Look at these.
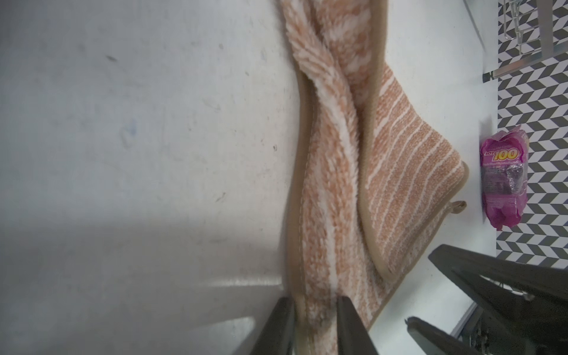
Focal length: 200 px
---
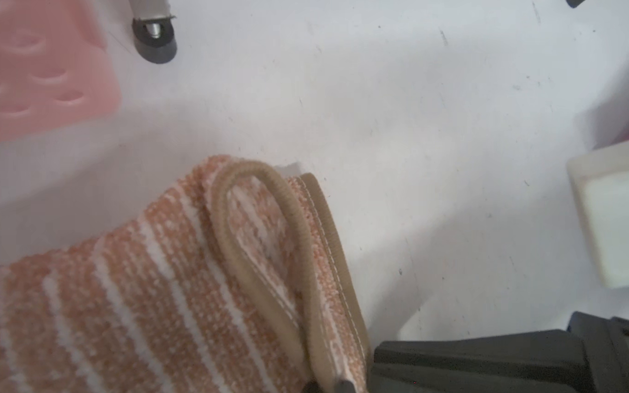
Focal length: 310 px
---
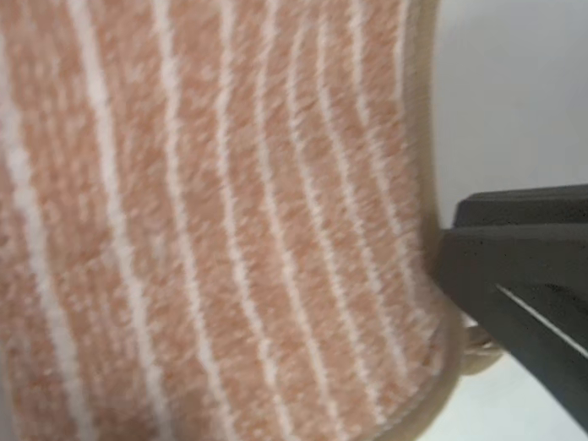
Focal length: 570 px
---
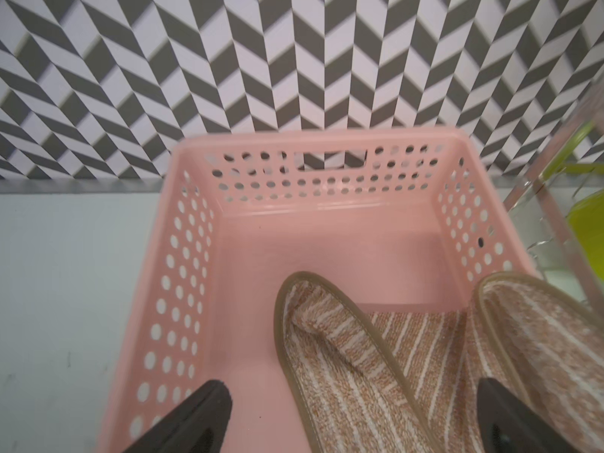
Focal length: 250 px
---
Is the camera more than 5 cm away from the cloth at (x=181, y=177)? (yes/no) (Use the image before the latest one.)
yes

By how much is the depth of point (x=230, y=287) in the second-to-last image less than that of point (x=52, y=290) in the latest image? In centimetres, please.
13.6 cm

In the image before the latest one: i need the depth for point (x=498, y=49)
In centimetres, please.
about 24.4 cm

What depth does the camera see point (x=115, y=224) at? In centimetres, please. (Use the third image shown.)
about 10.1 cm

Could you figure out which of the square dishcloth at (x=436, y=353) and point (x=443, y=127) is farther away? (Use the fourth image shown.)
point (x=443, y=127)

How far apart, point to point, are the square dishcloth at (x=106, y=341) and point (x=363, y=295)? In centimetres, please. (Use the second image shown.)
about 11.3 cm

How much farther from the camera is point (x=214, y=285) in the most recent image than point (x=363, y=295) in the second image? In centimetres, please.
9.3 cm

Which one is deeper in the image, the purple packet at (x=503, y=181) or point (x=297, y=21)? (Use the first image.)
the purple packet at (x=503, y=181)

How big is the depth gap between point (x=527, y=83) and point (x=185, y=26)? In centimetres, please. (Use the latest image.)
about 3.3 cm

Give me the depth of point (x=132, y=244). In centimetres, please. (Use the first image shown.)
about 6.1 cm

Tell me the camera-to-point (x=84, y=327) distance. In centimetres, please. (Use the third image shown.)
about 9.9 cm

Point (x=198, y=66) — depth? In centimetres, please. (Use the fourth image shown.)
about 24.1 cm

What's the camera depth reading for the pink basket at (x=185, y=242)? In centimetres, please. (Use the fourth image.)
about 22.4 cm

